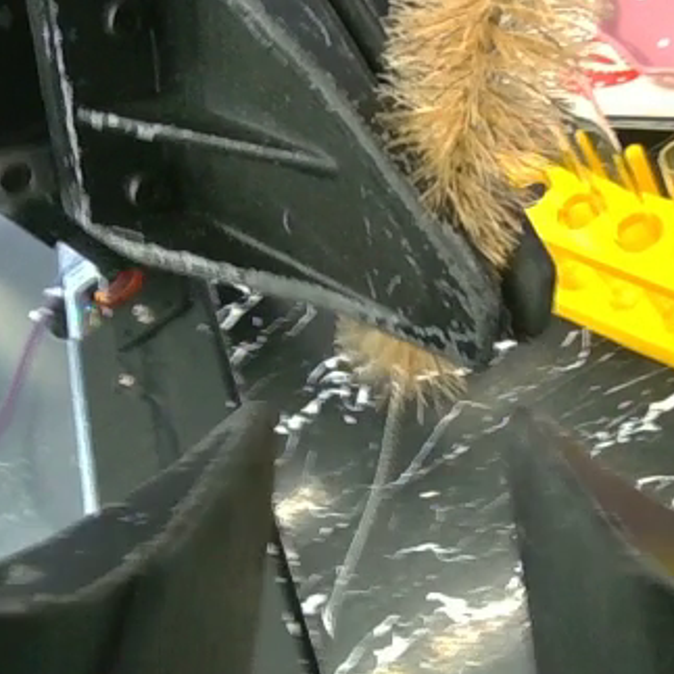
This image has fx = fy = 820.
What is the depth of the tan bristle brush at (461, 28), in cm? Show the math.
Real size ≈ 2.5 cm
Edge pixels: (388, 18), (586, 45)
Size in the image = √((586 - 388)² + (45 - 18)²) = 200 px
Depth = focal length × real size / size in the image = 820 × 2.5 / 200 = 10.2 cm
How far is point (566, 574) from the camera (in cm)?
9.7
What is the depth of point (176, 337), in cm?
60.8
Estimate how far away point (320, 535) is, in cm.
46.2
